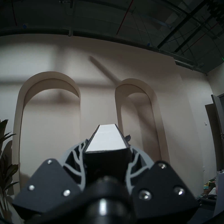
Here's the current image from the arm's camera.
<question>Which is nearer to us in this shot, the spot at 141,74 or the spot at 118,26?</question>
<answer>The spot at 141,74.</answer>
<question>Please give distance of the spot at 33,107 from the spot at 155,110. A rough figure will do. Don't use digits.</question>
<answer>Six feet.</answer>
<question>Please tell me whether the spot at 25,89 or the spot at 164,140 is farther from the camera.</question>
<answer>The spot at 164,140.</answer>
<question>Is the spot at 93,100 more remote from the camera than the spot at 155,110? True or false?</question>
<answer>False.</answer>
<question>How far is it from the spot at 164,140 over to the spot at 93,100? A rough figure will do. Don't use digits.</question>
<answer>Four feet.</answer>
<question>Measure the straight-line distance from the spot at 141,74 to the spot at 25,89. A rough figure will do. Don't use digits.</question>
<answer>Six feet.</answer>
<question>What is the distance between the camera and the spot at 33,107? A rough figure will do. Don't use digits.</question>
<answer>Five feet.</answer>
